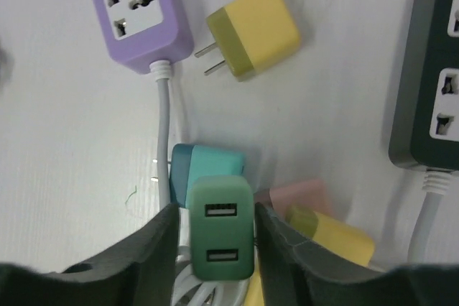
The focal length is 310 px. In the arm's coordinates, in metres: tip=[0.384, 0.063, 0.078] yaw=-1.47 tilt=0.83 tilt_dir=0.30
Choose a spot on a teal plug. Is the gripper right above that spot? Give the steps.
Teal plug: at (220, 207)
Spot straight below the gripper: (216, 208)
Error right in the picture ≈ 0.006 m
Error up in the picture ≈ 0.004 m
Picture right, in the arm's axes = (cos(yaw), sin(yaw)) = (cos(-1.47), sin(-1.47)) = (0.101, -0.995)
Picture up, in the arm's axes = (-sin(yaw), cos(yaw)) = (0.995, 0.101)
Move = error right × picture right + error up × picture up = 0.006 × (0.101, -0.995) + 0.004 × (0.995, 0.101) = (0.005, -0.006) m
Target = tip + move = (0.384, 0.063) + (0.005, -0.006) = (0.389, 0.057) m
Length of the move = √(0.005² + (-0.006)²) = 0.008 m
Lined up (within 0.02 m)? 0.008 < 0.02, so yes
